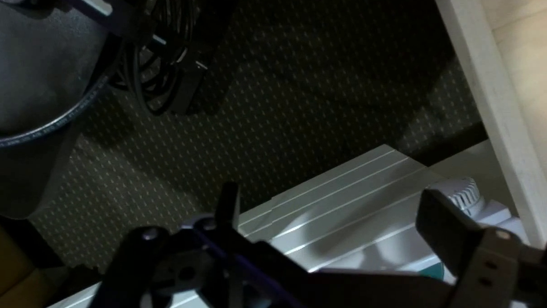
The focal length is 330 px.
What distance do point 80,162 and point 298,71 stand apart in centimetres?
71.7

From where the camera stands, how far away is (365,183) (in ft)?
2.304

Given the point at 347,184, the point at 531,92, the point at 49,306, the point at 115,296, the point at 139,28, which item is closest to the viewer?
the point at 115,296

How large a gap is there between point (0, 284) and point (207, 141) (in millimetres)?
654

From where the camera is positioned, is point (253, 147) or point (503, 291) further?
point (253, 147)

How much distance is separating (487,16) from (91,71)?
0.265 m

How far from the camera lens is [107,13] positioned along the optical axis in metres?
0.171

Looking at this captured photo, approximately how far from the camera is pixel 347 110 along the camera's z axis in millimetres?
982

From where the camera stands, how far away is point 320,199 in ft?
2.423

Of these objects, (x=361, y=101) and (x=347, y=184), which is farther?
(x=361, y=101)

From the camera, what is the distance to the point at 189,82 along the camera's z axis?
92.5 centimetres

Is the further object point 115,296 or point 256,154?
point 256,154

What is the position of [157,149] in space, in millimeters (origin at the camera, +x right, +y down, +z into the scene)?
(-353, -14, 1015)

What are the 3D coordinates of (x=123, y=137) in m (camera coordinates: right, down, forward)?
(-0.452, -0.051, 1.006)

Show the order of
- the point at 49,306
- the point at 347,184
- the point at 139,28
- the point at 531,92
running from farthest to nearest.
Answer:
1. the point at 49,306
2. the point at 347,184
3. the point at 531,92
4. the point at 139,28

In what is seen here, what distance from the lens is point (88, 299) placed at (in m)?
0.908

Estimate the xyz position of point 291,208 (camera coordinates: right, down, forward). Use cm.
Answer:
(4.1, 12.5, 75.9)

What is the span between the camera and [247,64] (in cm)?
96.0

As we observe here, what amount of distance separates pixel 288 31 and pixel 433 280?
3.032 ft

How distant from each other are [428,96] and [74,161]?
1.073 metres

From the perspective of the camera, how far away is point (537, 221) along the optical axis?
251 mm

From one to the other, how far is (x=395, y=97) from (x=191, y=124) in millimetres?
605

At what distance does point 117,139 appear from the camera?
1.007m
